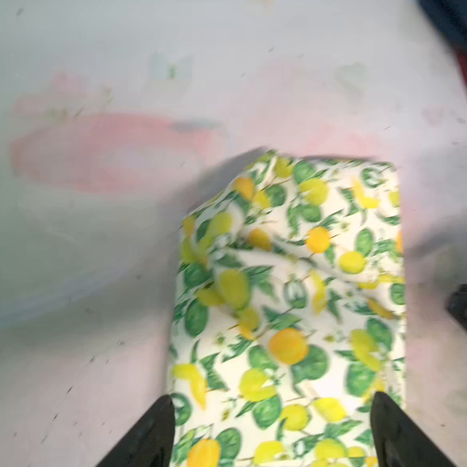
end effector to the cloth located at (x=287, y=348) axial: 71 mm
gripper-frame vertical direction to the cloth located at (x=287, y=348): down
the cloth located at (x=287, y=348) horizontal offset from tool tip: 13 mm right
